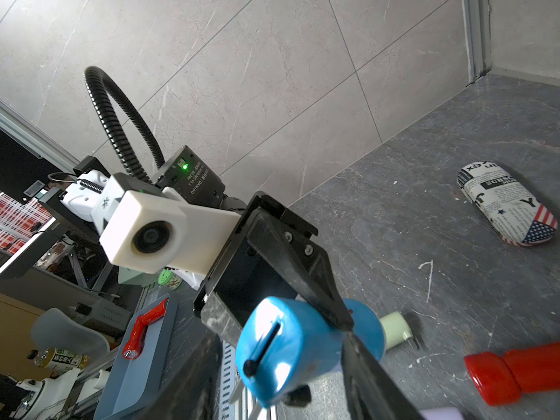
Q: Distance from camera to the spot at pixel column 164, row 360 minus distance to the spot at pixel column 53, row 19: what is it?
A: It's 0.132 m deeper.
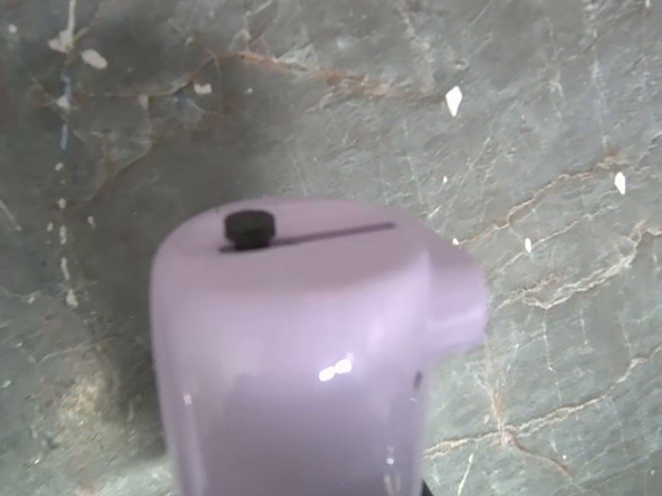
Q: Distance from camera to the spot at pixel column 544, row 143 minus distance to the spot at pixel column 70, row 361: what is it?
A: It's 0.023 m deeper.
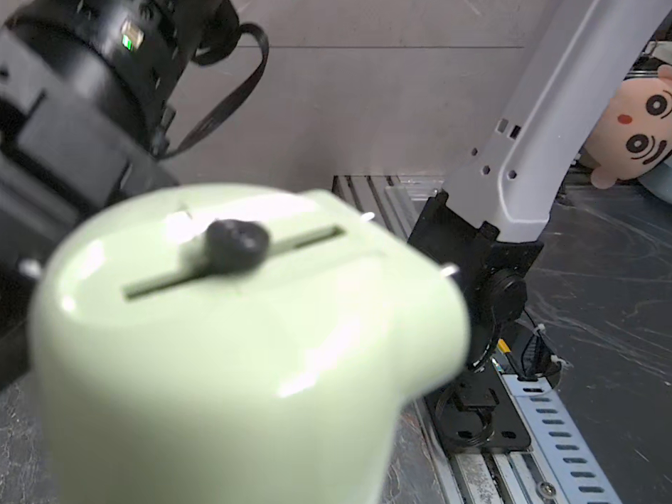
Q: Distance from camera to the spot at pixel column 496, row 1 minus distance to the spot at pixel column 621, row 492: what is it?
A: It's 0.238 m deeper.
